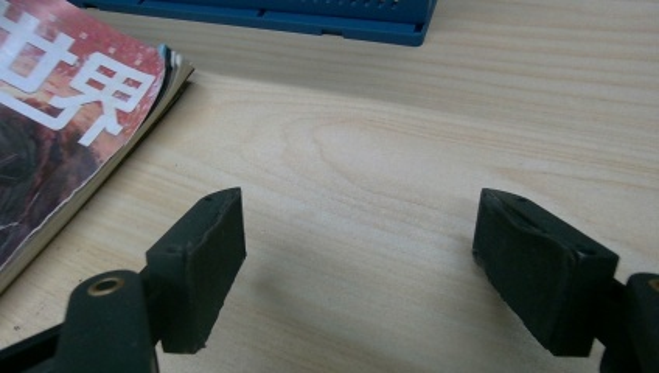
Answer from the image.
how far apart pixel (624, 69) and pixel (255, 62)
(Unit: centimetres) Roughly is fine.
Around 17 centimetres

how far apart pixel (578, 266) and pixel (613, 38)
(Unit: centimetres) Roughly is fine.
Around 15 centimetres

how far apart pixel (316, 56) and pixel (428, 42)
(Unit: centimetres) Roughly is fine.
Around 6 centimetres

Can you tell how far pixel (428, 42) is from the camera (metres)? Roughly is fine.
Around 0.17 metres

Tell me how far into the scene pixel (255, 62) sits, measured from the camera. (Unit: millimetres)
Around 174 millimetres

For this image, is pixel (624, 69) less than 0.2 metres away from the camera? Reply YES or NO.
YES

